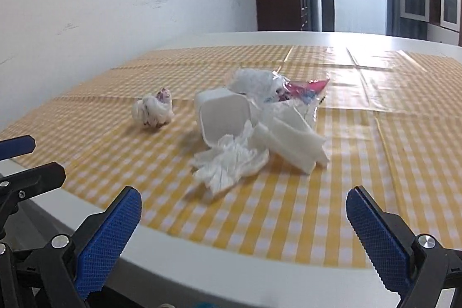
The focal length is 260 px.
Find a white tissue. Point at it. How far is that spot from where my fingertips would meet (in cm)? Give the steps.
Where the fingertips would meet: at (245, 190), depth ≈ 12.9 cm
White tissue: at (221, 166), depth ≈ 23.8 cm
Ahead = object depth - fingertip depth = 23.8 - 12.9 = 10.9 cm
Right of the fingertips ≈ -2.2 cm
Down from the fingertips ≈ 0.8 cm
Distance = sqrt(ahead^2 + right^2 + down^2) = sqrt(10.9^2 + (-2.2)^2 + 0.8^2) = 11.1 cm
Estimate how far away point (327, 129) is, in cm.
32.7
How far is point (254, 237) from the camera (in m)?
0.187
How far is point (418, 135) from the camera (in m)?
0.288
